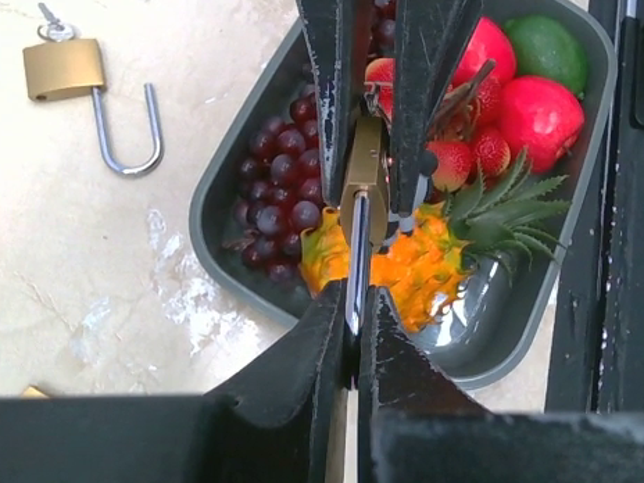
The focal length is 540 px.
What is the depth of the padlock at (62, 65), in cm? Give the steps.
Actual size ≈ 4.8 cm
Edges: (59, 41), (68, 97)
Apparent size = √((68 − 59)² + (97 − 41)²) = 57 px
Distance from the camera = focal length × actual size ÷ apparent size = 540 × 4.8 ÷ 57 = 45.5 cm
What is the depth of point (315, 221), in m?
0.364
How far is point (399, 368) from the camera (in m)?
0.088
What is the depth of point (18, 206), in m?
0.408
